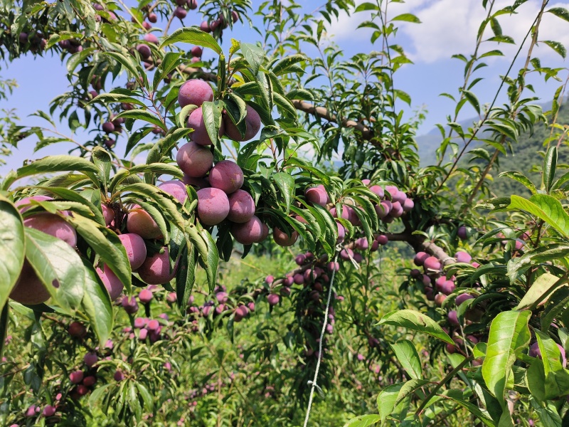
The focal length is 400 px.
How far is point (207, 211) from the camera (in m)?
0.53
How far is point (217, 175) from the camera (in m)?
0.56
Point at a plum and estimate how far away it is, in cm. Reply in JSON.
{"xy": [52, 227], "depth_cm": 34.4}
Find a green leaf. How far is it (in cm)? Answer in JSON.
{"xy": [504, 349], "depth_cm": 40.1}
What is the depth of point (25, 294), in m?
0.34
